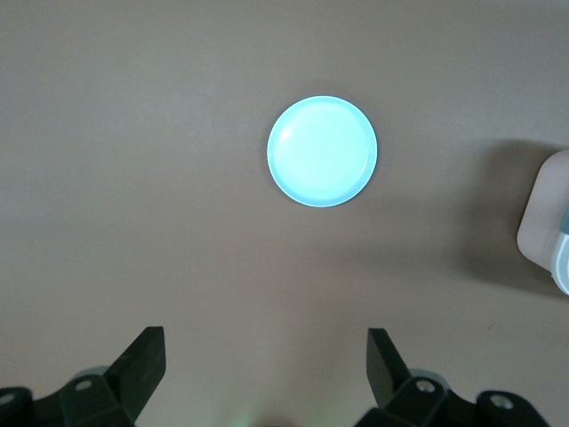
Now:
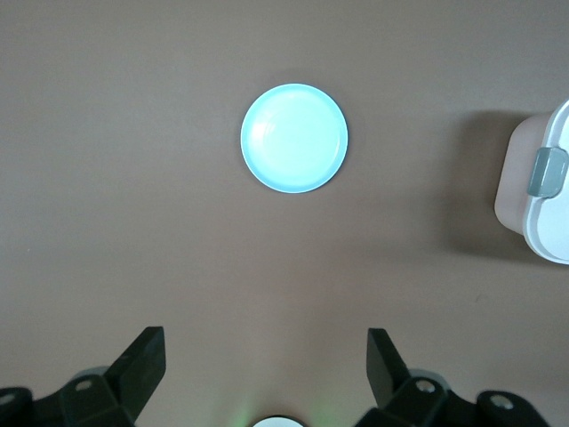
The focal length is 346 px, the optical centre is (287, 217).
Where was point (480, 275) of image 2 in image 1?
[495, 303]
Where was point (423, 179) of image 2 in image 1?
[448, 203]
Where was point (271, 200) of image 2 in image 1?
[292, 211]
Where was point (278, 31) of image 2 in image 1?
[315, 41]
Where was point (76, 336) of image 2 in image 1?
[79, 332]
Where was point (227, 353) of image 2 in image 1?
[232, 361]
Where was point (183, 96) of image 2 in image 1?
[211, 98]
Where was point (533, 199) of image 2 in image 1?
[565, 237]
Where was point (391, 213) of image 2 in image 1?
[412, 234]
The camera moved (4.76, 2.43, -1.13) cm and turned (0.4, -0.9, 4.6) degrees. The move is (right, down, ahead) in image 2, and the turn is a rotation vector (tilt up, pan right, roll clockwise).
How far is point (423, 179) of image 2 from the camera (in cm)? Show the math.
Same point in image 1: (448, 203)
Lens distortion: small
Corrected for the turn = (448, 203) rotated by (-0.4, 0.9, -4.6) degrees = (453, 192)
Disparity in x = 453 - 423 = 30 px
Pixels from centre = 453 - 287 = 166 px
Depth = (focal length × move right - pixels from centre × move ahead) / disparity = (346 × 4.76 - 166 × (-1.13)) / 30 = (1646.96 - (-187.58)) / 30 = 1834.54 / 30 = 61.2 cm
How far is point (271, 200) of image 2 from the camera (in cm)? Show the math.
Same point in image 1: (292, 211)
Lens distortion: small
Corrected for the turn = (292, 211) rotated by (-0.4, 0.9, -4.6) degrees = (297, 213)
Disparity in x = 297 - 271 = 26 px
Pixels from centre = 297 - 287 = 10 px
Depth = (focal length × move right - pixels from centre × move ahead) / disparity = (346 × 4.76 - 10 × (-1.13)) / 26 = (1646.96 - (-11.3)) / 26 = 1658.26 / 26 = 63.8 cm
